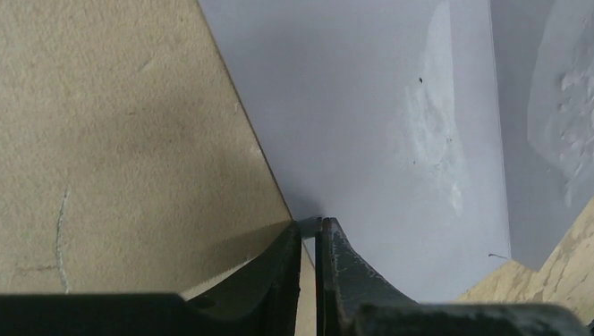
distance camera point x=305, y=72
Tell me briefly.
=> Looks like 131 mm.
distance camera point x=161, y=31
Tell me briefly.
=> Looks like 110 mm.
distance camera point x=291, y=112
Tell me briefly.
=> Looks like 134 mm.
distance camera point x=53, y=162
Tell me briefly.
=> Looks like 111 mm.
distance camera point x=117, y=281
Tell me briefly.
=> Looks like 130 mm.
